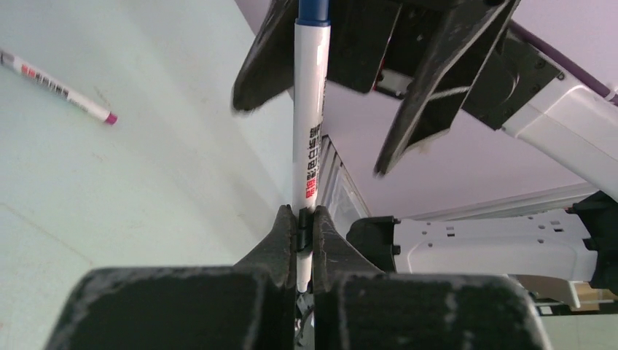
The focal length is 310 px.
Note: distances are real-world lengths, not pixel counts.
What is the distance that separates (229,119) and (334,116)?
0.298 meters

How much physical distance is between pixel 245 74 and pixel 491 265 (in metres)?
0.344

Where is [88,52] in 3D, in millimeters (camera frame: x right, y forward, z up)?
(-192, 267, 106)

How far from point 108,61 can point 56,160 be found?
108 mm

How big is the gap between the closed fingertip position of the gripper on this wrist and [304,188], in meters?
0.032

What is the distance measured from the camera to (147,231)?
10.76 inches

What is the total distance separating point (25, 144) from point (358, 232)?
1.112 ft

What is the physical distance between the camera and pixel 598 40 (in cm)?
47.9

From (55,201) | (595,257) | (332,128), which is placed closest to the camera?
(55,201)

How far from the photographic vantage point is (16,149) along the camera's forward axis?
208 millimetres

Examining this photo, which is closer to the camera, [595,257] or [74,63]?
[74,63]

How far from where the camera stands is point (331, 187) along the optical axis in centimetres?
63.2

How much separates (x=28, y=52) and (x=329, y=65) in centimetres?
22.5

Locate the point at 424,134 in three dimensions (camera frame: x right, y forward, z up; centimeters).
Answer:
(5.3, 14.7, 1.9)

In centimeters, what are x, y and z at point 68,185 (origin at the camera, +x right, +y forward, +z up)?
(-18.0, 22.9, -0.7)

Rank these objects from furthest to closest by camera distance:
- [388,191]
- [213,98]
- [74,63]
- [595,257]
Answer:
[388,191] > [213,98] > [595,257] > [74,63]

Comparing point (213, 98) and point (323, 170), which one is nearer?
point (213, 98)

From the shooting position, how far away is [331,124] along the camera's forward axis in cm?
67.3

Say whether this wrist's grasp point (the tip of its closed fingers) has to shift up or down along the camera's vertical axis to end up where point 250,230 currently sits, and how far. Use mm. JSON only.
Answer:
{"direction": "down", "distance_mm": 50}

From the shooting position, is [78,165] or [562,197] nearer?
[78,165]

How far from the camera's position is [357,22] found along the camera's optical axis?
0.162 meters

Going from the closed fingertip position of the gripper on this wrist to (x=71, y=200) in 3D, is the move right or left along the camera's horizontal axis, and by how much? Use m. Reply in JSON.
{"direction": "left", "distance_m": 0.174}

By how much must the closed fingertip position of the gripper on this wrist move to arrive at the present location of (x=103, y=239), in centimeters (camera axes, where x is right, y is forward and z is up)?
(-15.9, 9.1, -3.2)

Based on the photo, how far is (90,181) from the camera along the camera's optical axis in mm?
243

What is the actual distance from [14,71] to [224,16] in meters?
0.301

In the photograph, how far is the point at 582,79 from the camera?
234 millimetres

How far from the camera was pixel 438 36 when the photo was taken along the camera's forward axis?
11.8 centimetres
